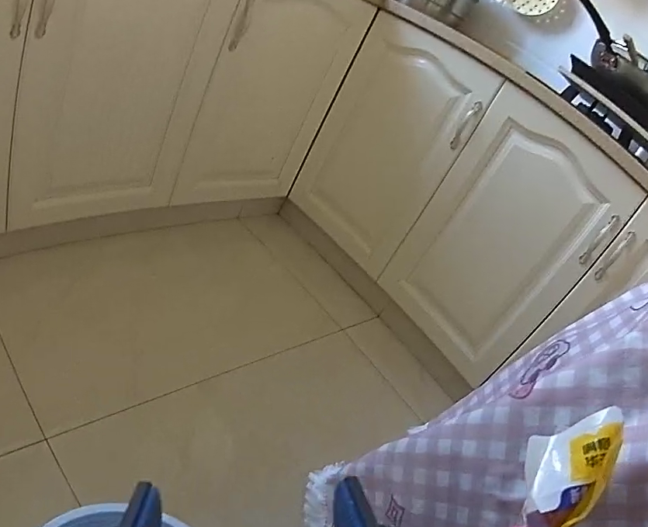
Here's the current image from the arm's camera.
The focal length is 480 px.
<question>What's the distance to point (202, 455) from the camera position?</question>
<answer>around 78.0 centimeters</answer>
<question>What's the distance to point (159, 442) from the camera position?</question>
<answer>around 76.2 centimeters</answer>
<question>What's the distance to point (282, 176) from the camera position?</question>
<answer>around 142.6 centimeters</answer>
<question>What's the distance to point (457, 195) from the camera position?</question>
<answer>around 114.8 centimeters</answer>
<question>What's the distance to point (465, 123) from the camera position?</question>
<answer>around 110.4 centimeters</answer>
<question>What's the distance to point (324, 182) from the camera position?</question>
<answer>around 141.6 centimeters</answer>
